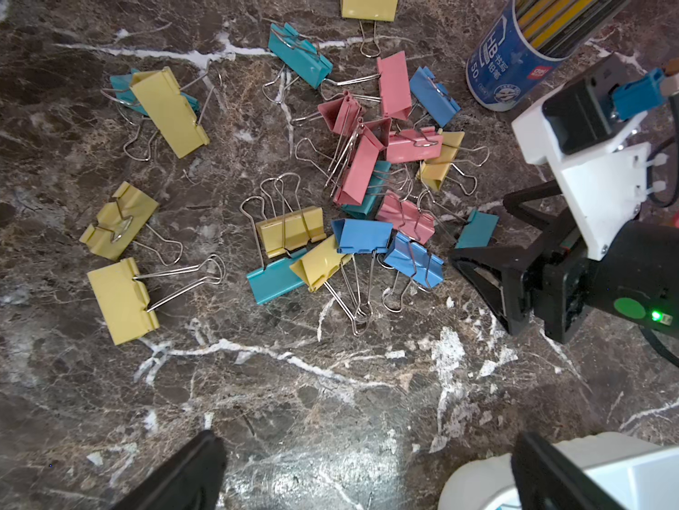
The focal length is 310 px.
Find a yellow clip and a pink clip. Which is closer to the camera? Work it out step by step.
Yellow clip: at (154, 86), depth ≈ 20.1 cm
Pink clip: at (394, 88), depth ≈ 27.6 cm
Depths: 20.1 < 27.6
Closer: yellow clip
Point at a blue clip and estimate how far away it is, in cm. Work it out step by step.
Position in the image: (431, 92)
Edges: (415, 73), (451, 118)
Apparent size = sqrt((451 - 415)^2 + (118 - 73)^2) = 58 px
Actual size ≈ 5.1 cm
Depth = focal length * actual size / apparent size = 310 * 5.1 / 58 = 27.3 cm
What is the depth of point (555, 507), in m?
0.079
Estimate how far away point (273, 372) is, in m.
0.247
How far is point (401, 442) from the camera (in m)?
0.265
